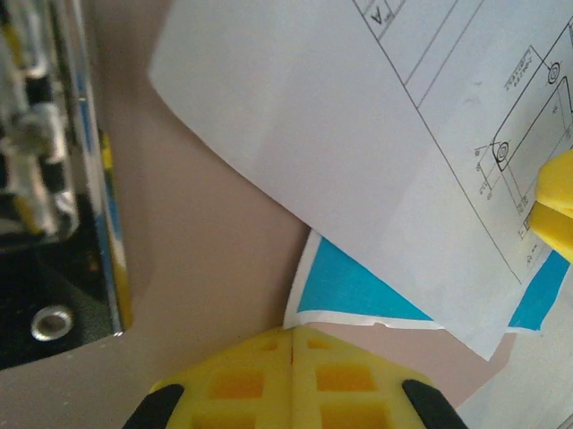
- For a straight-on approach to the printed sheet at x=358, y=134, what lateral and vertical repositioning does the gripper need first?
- 1 inch to the right; 2 inches up
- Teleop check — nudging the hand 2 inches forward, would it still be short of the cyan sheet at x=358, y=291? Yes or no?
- no
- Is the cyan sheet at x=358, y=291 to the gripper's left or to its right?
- right
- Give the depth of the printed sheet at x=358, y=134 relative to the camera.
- 3 inches
